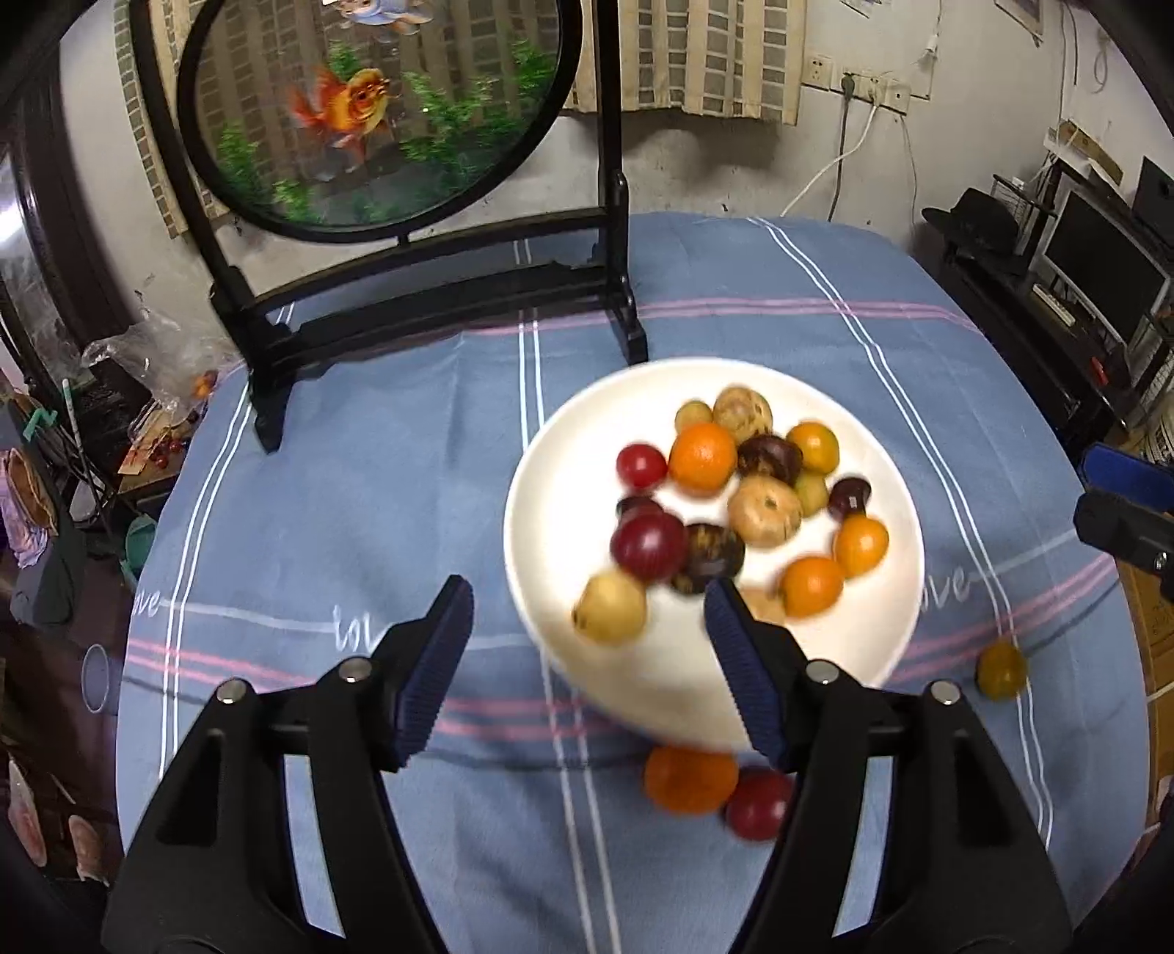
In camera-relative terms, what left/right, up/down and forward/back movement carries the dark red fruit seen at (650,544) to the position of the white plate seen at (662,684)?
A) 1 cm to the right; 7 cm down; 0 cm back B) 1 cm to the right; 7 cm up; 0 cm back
A
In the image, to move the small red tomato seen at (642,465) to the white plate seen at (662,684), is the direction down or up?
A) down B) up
A
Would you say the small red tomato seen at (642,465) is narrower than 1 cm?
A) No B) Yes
A
